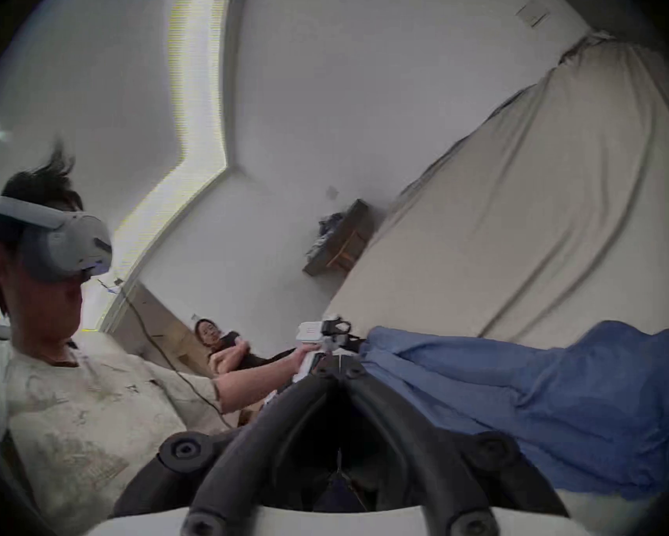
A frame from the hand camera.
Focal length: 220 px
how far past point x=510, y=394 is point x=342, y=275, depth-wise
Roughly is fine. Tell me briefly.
Just about 2.5 m.
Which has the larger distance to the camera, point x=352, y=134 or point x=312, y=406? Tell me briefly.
Point x=352, y=134 is farther.
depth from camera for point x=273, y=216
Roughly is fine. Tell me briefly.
Somewhere near 2.6 m.
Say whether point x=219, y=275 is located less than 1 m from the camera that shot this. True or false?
false
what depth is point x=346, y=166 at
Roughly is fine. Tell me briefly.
Maybe 1.8 m.
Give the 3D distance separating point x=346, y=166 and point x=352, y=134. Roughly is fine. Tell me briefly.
It's about 0.3 m.
